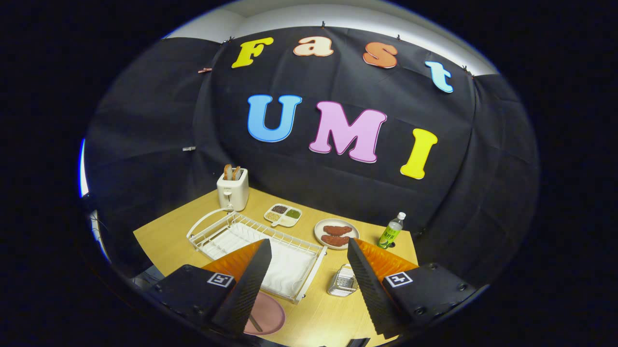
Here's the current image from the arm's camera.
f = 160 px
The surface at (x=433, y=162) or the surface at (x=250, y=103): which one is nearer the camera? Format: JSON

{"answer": "surface at (x=433, y=162)"}

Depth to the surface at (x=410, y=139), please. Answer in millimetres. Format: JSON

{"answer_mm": 656}

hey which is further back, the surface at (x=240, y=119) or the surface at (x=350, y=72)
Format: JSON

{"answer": "surface at (x=240, y=119)"}

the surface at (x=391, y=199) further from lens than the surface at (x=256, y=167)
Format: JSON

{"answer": false}

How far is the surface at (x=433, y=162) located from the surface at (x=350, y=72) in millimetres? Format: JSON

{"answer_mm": 688}

